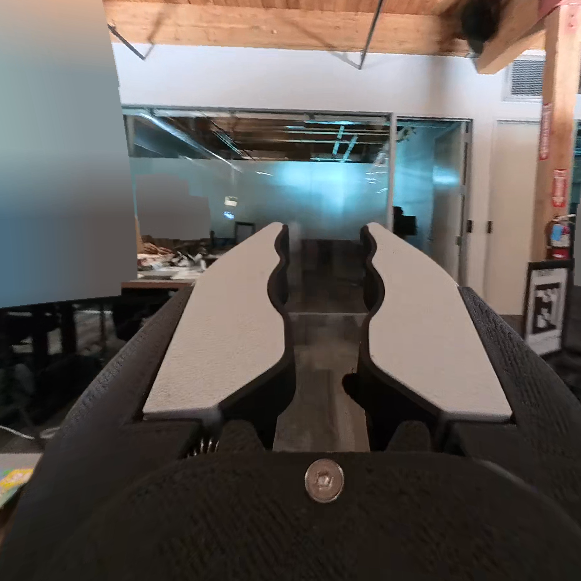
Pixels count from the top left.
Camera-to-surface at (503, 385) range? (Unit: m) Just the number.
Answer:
0.07
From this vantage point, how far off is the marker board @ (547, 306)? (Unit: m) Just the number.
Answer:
0.94
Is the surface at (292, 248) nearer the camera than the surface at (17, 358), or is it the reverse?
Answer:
surface at (17, 358)
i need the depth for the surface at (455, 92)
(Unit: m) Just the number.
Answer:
3.43
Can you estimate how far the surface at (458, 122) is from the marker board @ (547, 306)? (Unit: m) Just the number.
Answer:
3.66
